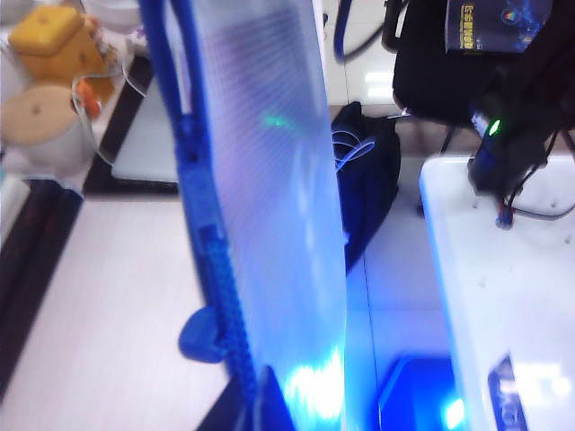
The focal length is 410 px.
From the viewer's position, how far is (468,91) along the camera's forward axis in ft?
3.28

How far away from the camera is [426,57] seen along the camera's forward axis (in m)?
1.05

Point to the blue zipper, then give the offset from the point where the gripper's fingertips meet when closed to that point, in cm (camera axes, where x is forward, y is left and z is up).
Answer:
(216, 269), offset (-1.1, 0.7, 2.7)

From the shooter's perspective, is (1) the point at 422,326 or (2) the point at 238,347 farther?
(1) the point at 422,326

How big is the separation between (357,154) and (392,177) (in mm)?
167

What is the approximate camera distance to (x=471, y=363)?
393 mm

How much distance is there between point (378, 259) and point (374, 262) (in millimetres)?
17

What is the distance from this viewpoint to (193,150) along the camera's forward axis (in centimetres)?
8.7

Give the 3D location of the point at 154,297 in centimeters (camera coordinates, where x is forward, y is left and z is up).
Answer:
(44.1, 15.2, -8.7)

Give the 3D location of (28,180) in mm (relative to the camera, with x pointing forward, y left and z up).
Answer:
(471, 307, 42)

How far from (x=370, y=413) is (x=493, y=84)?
873 mm

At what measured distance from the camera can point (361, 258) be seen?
1288 mm

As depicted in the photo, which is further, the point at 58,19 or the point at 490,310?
the point at 58,19

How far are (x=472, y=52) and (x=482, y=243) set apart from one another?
0.74 m

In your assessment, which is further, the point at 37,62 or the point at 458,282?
the point at 37,62

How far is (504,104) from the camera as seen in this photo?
42.1 centimetres

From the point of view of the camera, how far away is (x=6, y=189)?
0.44m

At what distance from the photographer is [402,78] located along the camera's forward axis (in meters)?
1.05
